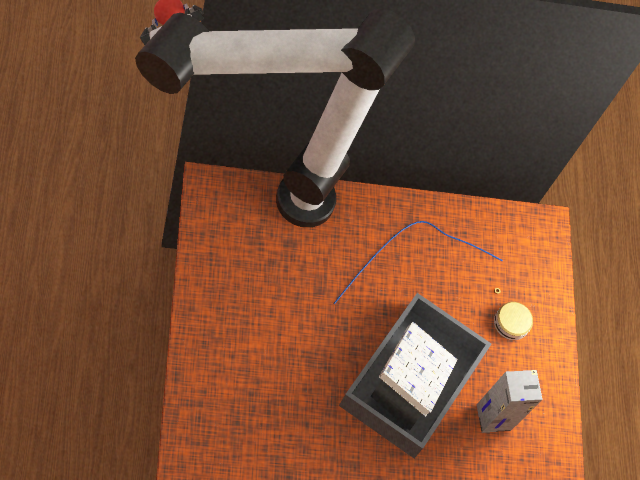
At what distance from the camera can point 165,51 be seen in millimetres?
2483

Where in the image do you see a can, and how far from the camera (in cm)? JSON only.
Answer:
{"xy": [513, 320], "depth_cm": 304.3}

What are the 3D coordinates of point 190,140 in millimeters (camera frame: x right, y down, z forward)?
(-319, -245, 3288)

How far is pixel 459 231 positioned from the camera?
3159 millimetres

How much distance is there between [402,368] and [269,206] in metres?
0.519

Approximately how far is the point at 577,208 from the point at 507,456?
1.401 meters

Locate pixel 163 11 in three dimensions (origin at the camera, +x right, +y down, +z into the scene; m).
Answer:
(-0.328, -0.479, 2.799)

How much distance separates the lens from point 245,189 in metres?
3.103

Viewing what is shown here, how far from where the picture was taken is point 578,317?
3985mm

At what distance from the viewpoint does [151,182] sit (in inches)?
154.34

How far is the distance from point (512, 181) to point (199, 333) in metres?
0.971

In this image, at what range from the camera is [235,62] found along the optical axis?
2.509 m

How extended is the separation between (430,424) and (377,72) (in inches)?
33.72

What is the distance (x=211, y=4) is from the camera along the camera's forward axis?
278.4 centimetres

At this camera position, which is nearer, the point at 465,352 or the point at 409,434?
the point at 409,434

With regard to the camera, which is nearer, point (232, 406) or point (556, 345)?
point (232, 406)

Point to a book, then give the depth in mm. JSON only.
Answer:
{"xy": [418, 368], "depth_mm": 2881}

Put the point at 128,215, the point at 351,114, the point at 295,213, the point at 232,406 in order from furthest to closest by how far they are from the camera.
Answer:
the point at 128,215, the point at 295,213, the point at 232,406, the point at 351,114

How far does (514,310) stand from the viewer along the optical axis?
10.021ft
